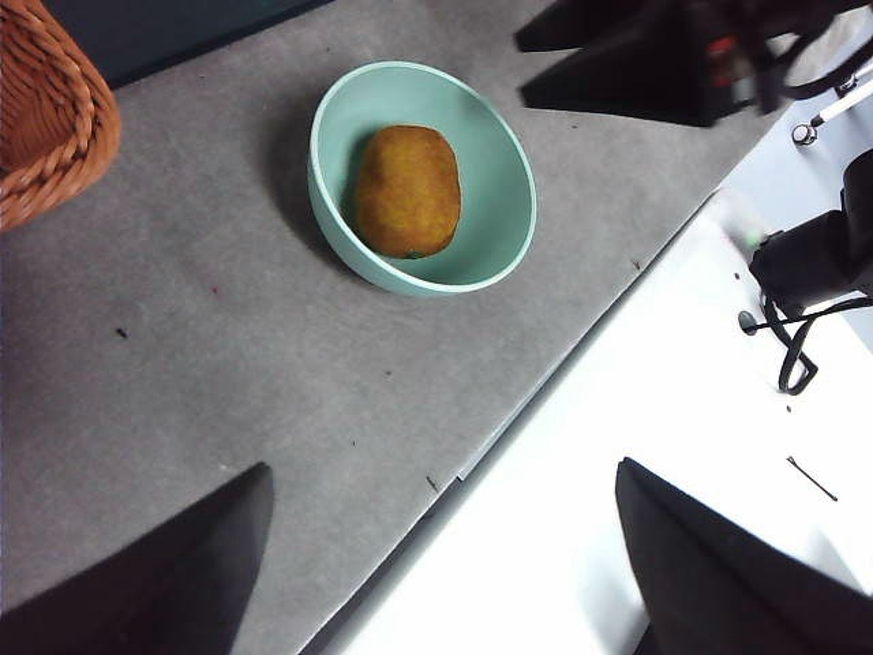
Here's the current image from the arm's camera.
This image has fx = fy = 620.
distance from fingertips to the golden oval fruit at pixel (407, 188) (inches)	8
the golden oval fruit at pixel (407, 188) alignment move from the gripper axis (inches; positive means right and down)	-1, -1
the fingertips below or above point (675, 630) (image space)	above
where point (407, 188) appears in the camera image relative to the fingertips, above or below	above
